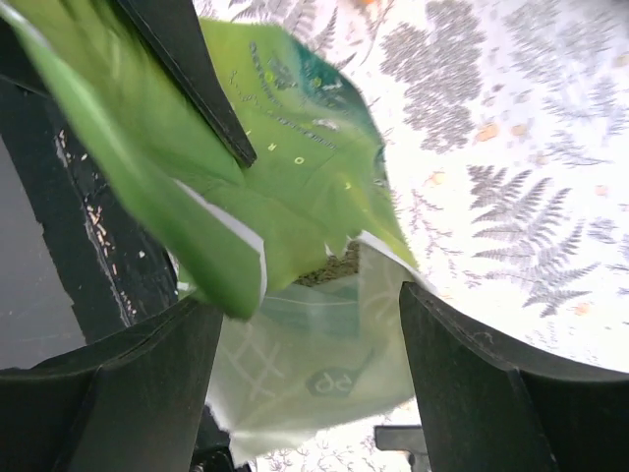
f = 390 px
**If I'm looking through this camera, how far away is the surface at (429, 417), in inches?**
The camera is 4.4 inches from the surface at (429, 417).

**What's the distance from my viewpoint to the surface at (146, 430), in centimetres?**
Around 8.3 centimetres.

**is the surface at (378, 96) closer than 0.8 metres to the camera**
yes

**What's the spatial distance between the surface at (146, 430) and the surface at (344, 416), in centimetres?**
9.8 centimetres or so.

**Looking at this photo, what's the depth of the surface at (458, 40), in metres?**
Roughly 0.333 metres from the viewpoint.

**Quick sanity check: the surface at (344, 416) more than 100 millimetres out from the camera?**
yes

